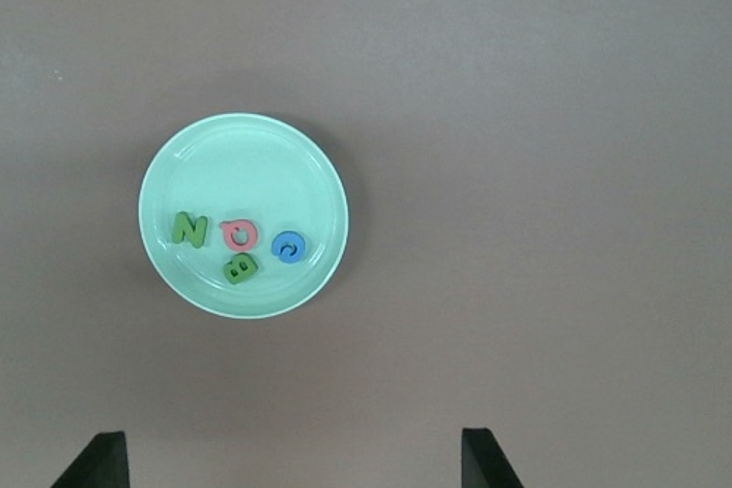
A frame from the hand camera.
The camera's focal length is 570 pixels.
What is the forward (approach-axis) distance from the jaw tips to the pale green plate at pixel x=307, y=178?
15.3 in.
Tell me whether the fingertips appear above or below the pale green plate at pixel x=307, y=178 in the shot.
Below.
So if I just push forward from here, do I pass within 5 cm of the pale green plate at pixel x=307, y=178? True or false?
False.
